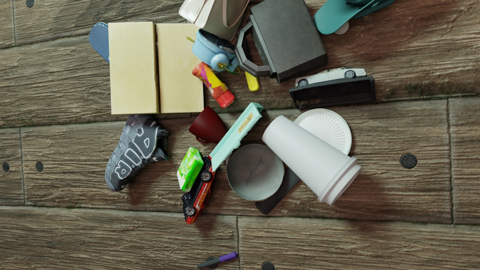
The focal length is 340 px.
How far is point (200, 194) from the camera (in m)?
0.925
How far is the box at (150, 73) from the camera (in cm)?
95.3
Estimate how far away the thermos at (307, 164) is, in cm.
81.5
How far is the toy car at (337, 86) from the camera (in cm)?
82.8
